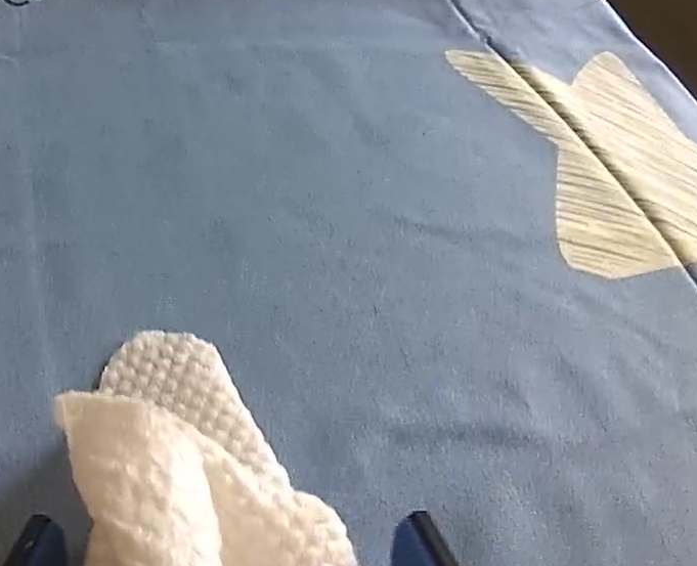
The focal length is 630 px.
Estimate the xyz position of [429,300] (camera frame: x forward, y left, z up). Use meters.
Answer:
(0.182, -0.023, -0.005)

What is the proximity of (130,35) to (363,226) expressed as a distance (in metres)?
0.148

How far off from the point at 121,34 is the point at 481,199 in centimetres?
16.9

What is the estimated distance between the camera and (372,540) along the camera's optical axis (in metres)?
0.129

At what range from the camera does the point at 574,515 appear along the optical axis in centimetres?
14.4

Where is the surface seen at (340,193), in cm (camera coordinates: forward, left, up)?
(20.6, 0.2, 2.9)

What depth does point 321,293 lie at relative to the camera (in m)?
0.174

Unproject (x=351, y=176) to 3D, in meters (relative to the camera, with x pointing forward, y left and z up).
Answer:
(0.213, -0.002, 0.036)

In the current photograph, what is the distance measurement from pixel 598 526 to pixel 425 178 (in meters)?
0.129

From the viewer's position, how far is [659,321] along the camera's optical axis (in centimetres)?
20.1

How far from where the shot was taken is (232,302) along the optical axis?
0.544 feet

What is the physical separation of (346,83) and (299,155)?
0.198 ft

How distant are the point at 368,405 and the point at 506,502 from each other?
0.041 metres

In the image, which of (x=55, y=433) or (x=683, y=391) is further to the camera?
(x=683, y=391)

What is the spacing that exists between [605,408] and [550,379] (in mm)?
19

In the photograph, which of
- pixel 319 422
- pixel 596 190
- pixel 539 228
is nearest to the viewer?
pixel 319 422

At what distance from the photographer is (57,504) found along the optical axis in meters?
0.118

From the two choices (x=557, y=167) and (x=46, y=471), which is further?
(x=557, y=167)

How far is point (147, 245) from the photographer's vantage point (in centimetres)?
17.4

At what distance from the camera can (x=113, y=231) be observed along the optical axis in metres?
0.175

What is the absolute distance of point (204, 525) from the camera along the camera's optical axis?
0.267 feet

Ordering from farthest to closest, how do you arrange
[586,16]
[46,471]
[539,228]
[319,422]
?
1. [586,16]
2. [539,228]
3. [319,422]
4. [46,471]

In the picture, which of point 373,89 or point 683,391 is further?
point 373,89
